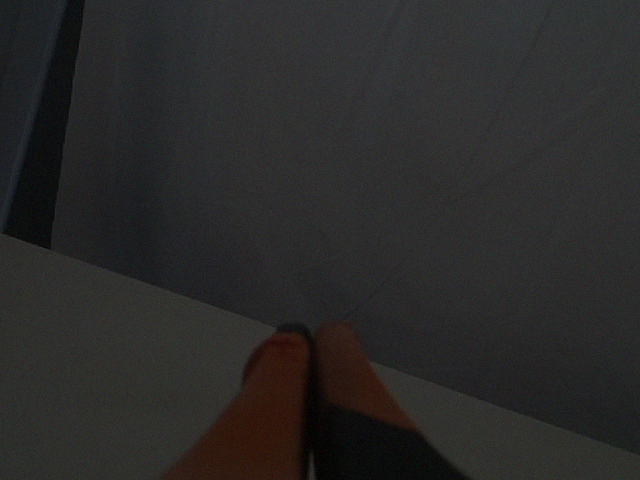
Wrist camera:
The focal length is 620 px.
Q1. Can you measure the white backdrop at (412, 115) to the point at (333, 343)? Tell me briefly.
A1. About 25.5 inches apart.

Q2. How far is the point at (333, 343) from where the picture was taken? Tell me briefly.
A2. I'd say 4.2 inches.

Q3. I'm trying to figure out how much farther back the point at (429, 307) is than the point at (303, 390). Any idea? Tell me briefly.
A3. Close to 28.0 inches.

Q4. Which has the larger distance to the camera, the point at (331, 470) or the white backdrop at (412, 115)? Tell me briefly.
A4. The white backdrop at (412, 115) sits farther back.

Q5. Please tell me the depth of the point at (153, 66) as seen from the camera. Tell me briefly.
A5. 28.9 inches or so.

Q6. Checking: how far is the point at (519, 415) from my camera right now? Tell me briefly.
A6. 28.8 inches from the camera.

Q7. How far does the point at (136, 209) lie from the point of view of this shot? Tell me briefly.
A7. 31.6 inches or so.

